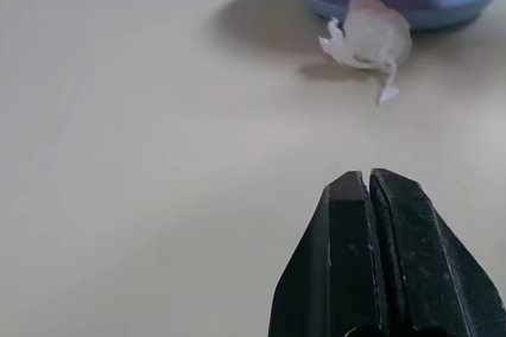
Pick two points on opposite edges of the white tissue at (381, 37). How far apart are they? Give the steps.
Actual size ≈ 4.7 cm
Opposite edges: (353, 67), (402, 17)
Apparent size = √((402 − 353)² + (67 − 17)²) = 70 px
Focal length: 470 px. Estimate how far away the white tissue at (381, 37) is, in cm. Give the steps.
Distance from the camera = focal length × actual size / apparent size = 470 × 4.7 / 70 = 31.6 cm
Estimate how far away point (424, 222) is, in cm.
7.3
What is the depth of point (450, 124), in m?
0.280
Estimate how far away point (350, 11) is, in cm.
32.7
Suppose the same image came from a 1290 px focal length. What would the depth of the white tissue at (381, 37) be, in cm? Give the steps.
Distance from the camera = focal length × actual size / apparent size = 1290 × 4.7 / 70 = 86.6 cm
